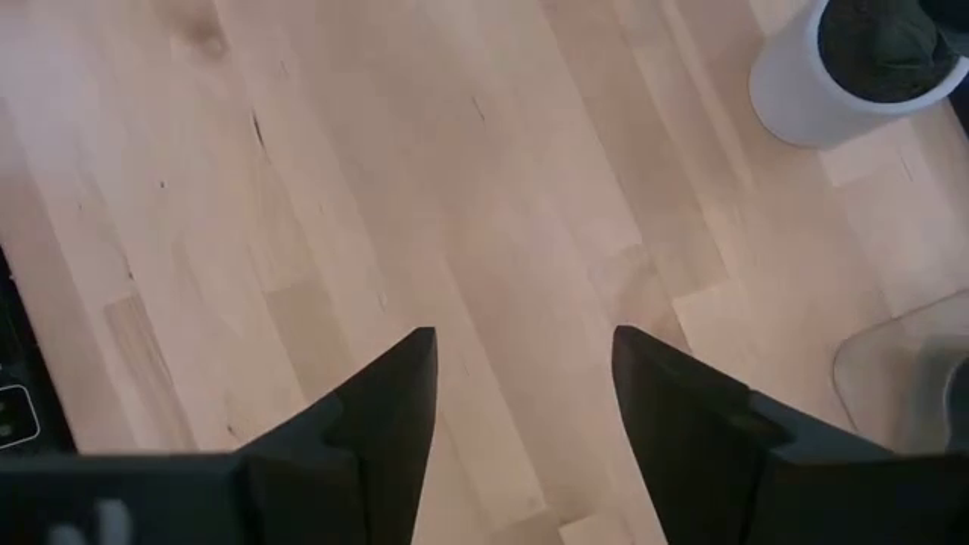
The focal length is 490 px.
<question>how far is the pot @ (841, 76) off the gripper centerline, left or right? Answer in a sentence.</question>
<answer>The TCP must translate sideways to align with the pot @ (841, 76), by 200 mm to the right.</answer>
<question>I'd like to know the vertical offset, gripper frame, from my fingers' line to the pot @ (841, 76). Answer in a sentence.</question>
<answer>The vertical component of the pot @ (841, 76)'s offset from the gripper axis, in the wrist image, is 62 mm up.</answer>
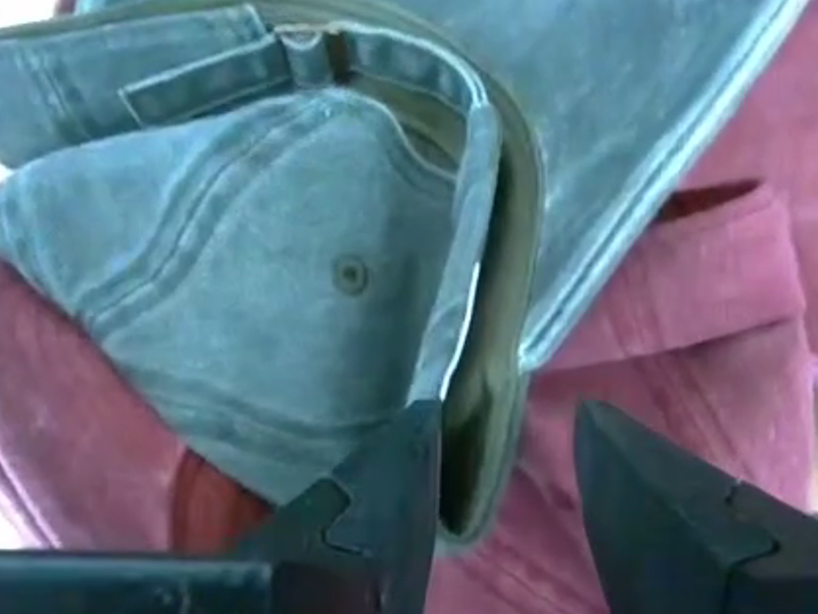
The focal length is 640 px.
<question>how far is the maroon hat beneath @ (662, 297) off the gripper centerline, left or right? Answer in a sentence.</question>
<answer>The TCP must translate sideways to align with the maroon hat beneath @ (662, 297), by 43 mm to the right.</answer>
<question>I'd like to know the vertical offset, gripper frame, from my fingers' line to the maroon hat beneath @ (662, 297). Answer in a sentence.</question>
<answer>The vertical component of the maroon hat beneath @ (662, 297)'s offset from the gripper axis, in the wrist image, is 11 mm up.</answer>
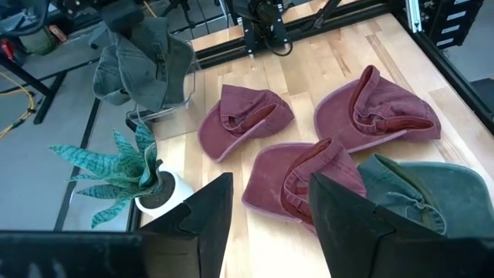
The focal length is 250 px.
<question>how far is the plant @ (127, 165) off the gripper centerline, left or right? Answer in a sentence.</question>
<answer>The TCP must translate sideways to align with the plant @ (127, 165), by 219 mm to the left.</answer>
